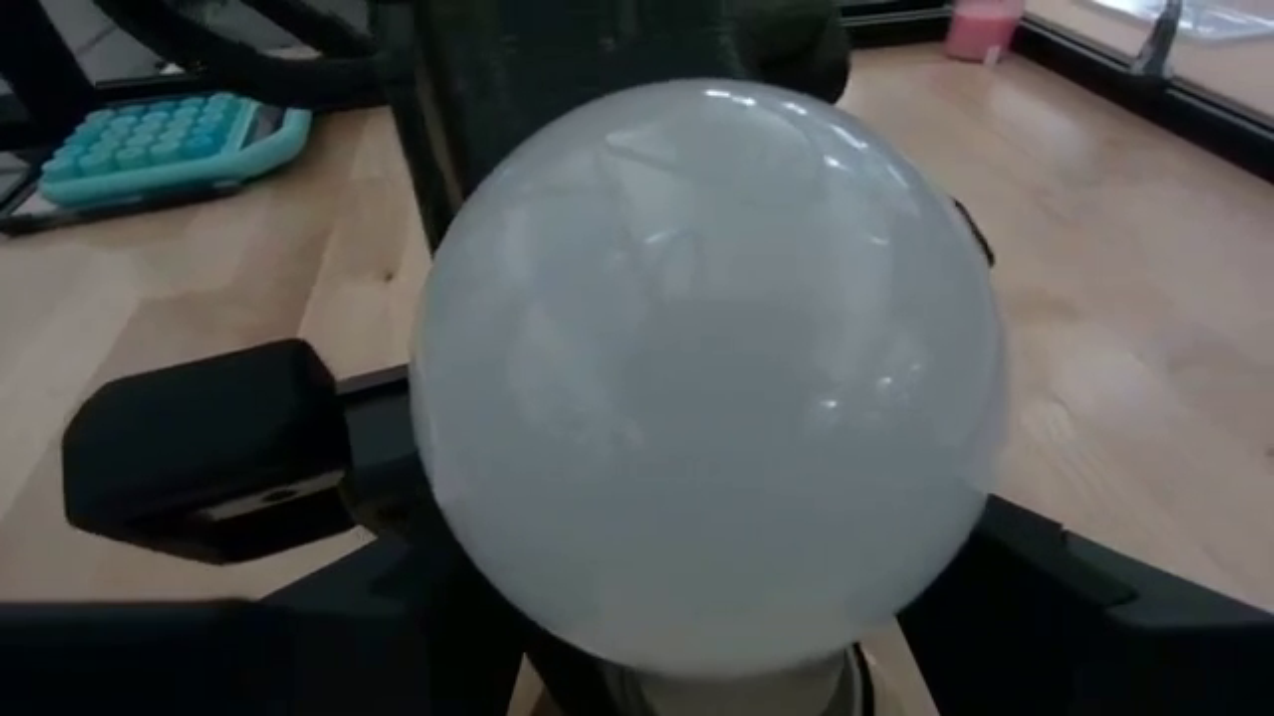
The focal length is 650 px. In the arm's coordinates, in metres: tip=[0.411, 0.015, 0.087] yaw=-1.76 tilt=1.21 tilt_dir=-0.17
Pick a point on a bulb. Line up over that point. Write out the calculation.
Bulb: pixel (709, 347)
Where the gripper would land: (704, 472)
Gap right in the image ~ -0.002 m
Gap up in the image ~ -0.023 m (as if seen from straight overhead; perspective puts the point's pixel above the landing spot)
Image right, in the arm's axes = (cos(yaw), sin(yaw)) = (cos(-1.76), sin(-1.76)) = (-0.188, -0.982)
Image up, in the arm's axes = (-sin(yaw), cos(yaw)) = (0.982, -0.188)
Move = gap right * image right + gap up * image up = -0.002 * (-0.188, -0.982) + (-0.023) * (0.982, -0.188) = (-0.022, 0.006) m
Goal = tip + move = (0.411, 0.015) + (-0.022, 0.006) = (0.389, 0.021) m
Length of the move = sqrt((-0.022)**2 + 0.006**2) = 0.023 m
Lined up to begin with (within 0.02 m)? 0.023 >= 0.02, so no
